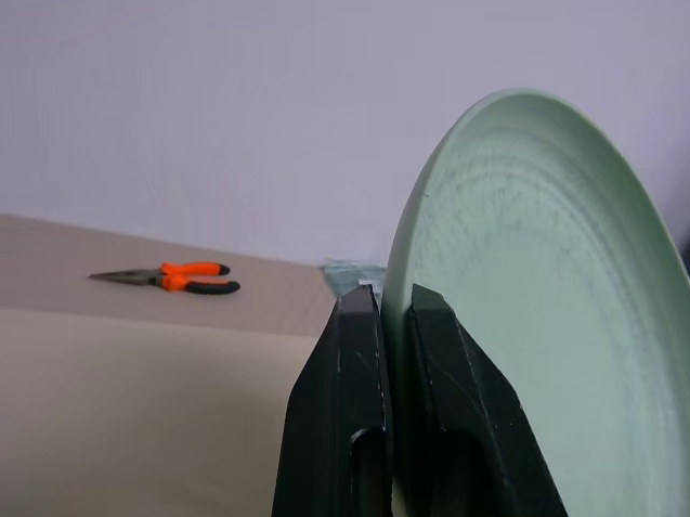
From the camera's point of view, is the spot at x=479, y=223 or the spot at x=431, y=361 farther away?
The spot at x=479, y=223
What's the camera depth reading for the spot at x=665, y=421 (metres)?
0.185 meters
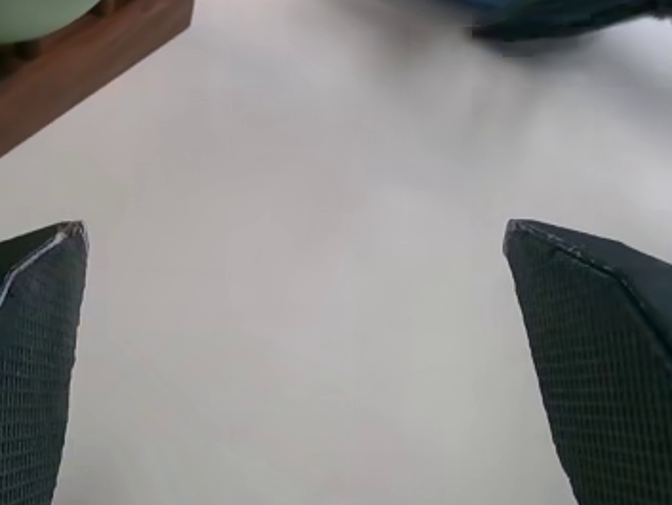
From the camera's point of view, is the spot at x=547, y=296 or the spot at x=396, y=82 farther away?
The spot at x=396, y=82
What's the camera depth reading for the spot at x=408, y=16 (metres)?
0.340 meters
